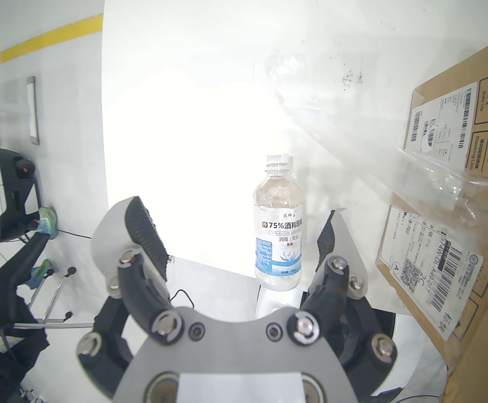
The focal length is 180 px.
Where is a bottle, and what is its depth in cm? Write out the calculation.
Position in the image: (278, 197)
Opposite edges: (278, 154), (278, 290)
Size in the image = 290 − 154 = 136 px
Physical size ≈ 17.5 cm
Depth = focal length × physical size ÷ size in the image = 180 × 17.5 ÷ 136 = 23.2 cm
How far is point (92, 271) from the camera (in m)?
1.402
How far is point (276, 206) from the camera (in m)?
0.218
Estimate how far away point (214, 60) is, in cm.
25.5
